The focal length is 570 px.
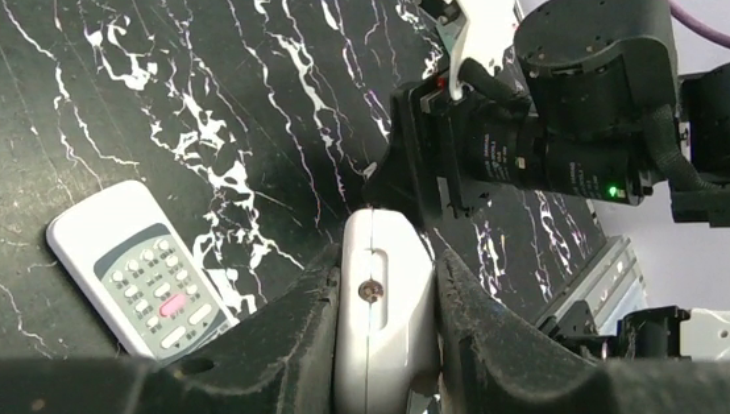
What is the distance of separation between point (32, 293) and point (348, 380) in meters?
0.235

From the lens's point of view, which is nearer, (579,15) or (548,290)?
(579,15)

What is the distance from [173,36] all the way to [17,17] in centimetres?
8.6

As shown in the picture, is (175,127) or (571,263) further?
(571,263)

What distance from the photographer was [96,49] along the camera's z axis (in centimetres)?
32.5

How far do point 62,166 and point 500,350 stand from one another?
283 millimetres

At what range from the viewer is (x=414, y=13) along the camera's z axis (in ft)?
1.809

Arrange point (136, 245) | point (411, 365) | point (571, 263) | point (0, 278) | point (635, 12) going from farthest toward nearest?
point (571, 263) → point (136, 245) → point (0, 278) → point (635, 12) → point (411, 365)

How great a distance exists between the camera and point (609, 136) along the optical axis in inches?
11.19

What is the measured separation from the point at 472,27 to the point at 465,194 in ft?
0.345

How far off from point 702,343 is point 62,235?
0.485 metres

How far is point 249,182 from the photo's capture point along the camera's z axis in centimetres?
37.9

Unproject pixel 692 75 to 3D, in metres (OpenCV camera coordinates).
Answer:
(0.183, -0.073, 0.303)

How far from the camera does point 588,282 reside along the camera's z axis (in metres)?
0.688

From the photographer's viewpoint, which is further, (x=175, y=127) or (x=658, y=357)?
(x=658, y=357)

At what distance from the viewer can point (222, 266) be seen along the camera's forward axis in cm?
35.3

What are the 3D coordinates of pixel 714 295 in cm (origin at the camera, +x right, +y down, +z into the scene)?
(47.5, 12.1, 74.4)

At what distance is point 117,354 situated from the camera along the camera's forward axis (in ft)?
0.990

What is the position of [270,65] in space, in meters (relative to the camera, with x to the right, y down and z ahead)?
(-0.067, -0.102, 0.412)

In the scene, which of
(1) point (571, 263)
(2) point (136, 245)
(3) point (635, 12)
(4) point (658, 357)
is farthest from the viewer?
(1) point (571, 263)

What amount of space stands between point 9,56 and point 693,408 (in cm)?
34.0

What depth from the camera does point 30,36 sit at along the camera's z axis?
302 millimetres

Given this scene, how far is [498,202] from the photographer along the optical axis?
0.588 meters
